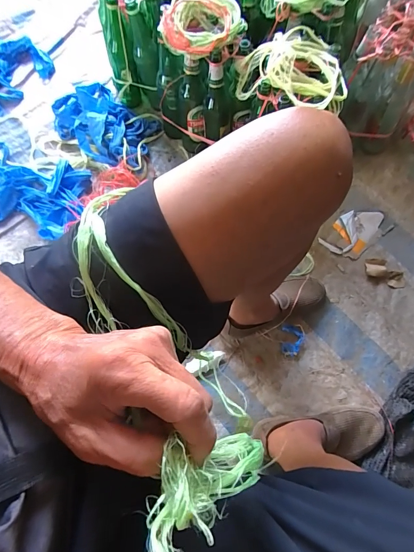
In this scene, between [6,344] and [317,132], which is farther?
[317,132]

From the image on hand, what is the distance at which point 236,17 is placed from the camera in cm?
72.7

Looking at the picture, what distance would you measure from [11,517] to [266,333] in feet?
1.991

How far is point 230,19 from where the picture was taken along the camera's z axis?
697 millimetres

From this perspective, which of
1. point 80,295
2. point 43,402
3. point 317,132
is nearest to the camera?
point 43,402

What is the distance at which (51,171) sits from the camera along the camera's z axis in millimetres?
981

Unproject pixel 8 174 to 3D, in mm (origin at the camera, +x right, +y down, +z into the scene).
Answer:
(-554, -277, 947)

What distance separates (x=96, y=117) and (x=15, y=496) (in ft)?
3.238

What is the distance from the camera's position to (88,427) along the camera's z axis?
0.185 m

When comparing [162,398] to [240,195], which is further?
[240,195]

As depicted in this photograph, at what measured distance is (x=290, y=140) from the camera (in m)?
0.271

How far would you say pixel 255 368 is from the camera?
0.721 meters

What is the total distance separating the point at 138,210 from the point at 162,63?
0.739m

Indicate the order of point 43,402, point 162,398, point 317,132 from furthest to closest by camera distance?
1. point 317,132
2. point 43,402
3. point 162,398

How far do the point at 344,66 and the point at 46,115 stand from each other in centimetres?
90.2

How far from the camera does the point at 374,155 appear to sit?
37.35 inches

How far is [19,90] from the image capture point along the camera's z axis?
45.93 inches

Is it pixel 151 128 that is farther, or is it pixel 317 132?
pixel 151 128

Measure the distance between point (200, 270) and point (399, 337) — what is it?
668 mm

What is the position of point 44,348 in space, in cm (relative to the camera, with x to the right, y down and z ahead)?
(-10.9, 5.0, 21.8)

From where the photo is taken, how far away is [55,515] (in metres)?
0.223

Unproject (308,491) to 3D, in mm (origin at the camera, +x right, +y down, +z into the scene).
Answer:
(92, 194, 266)

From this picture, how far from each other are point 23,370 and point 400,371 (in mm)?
780
